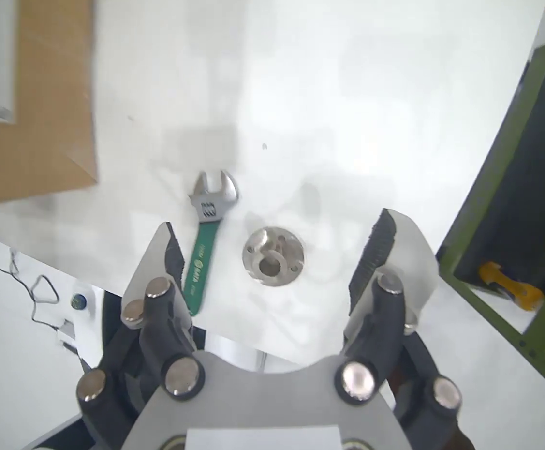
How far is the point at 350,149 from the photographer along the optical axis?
18.0 cm

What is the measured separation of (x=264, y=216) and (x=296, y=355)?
152 mm

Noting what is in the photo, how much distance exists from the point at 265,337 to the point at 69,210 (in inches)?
9.81

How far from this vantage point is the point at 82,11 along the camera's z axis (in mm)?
169

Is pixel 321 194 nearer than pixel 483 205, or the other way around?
pixel 321 194

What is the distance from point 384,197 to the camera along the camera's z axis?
0.607 ft

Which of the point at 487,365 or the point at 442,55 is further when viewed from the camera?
the point at 487,365

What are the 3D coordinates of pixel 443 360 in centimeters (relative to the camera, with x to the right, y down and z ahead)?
(71.5, 57.2, 93.2)

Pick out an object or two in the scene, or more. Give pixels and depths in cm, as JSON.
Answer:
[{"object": "green-handled wrench", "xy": [206, 237], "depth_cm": 21.4}, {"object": "round metal flange", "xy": [272, 255], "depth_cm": 19.2}]

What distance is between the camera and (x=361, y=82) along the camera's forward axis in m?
0.165

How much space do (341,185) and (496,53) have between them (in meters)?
0.144

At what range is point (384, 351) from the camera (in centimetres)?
6.6

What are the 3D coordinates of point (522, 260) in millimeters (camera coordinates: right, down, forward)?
(733, 105, 628)

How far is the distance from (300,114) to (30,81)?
0.193 metres

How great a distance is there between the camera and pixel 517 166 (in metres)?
0.563

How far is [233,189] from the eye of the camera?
0.667ft

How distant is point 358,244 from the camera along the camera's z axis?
19.9cm

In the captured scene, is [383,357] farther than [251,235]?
No
